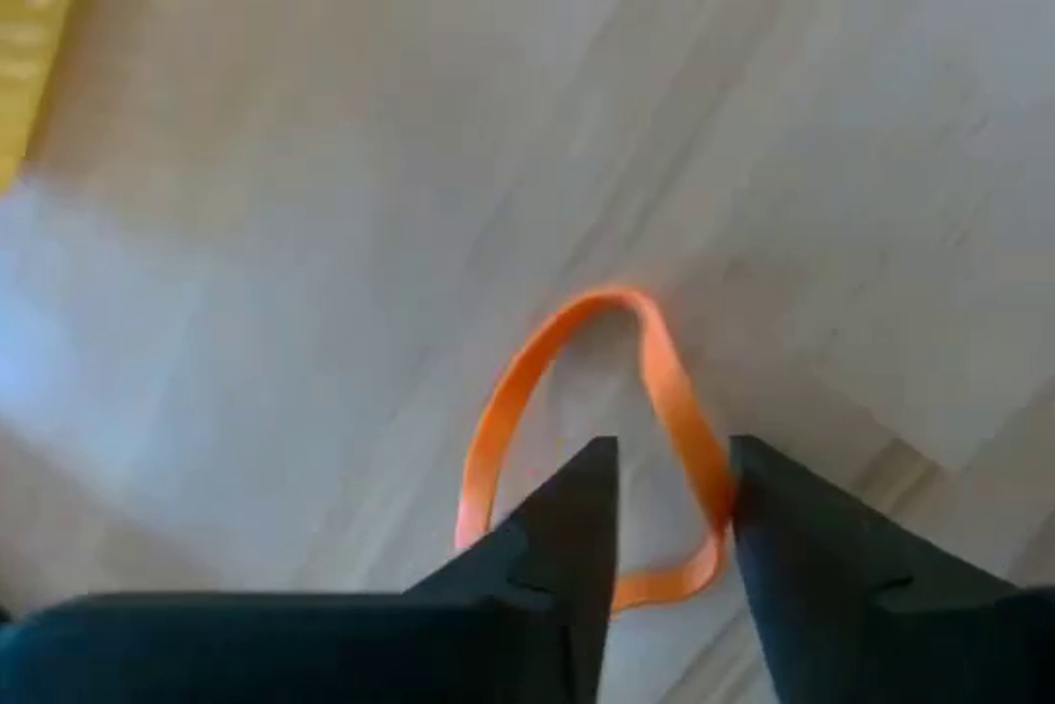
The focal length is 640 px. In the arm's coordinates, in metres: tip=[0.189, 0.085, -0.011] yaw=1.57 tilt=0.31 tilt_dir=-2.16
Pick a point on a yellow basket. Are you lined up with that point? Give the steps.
Yellow basket: pixel (36, 45)
Spot straight below the gripper: (681, 467)
Offset right in the picture ≈ -0.120 m
Offset up in the picture ≈ 0.075 m
Picture right, in the arm's axes = (cos(yaw), sin(yaw)) = (cos(1.57), sin(1.57)) = (0.001, 1.000)
Picture up, in the arm's axes = (-sin(yaw), cos(yaw)) = (-1.000, 0.001)
Move = offset right × picture right + offset up × picture up = -0.120 × (0.001, 1.000) + 0.075 × (-1.000, 0.001) = (-0.075, -0.120) m
New position = tip + move = (0.189, 0.085) + (-0.075, -0.120) = (0.114, -0.035) m
Length of the move = √((-0.075)² + (-0.120)²) = 0.142 m
Lined up (within 0.02 m)? 0.142 ≥ 0.02, so no
